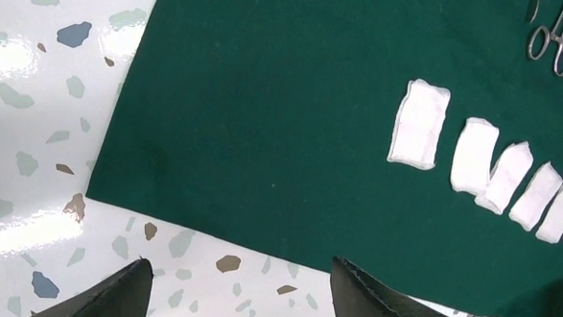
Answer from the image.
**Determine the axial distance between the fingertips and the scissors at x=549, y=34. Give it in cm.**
25.9 cm.

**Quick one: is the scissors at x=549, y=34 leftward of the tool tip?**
No.

